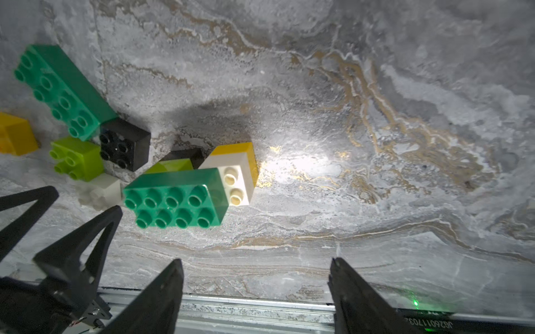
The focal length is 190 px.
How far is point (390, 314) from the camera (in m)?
0.06
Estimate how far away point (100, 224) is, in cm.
18.4
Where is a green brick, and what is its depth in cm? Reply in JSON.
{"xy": [47, 70], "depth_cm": 14.1}
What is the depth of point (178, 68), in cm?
14.0
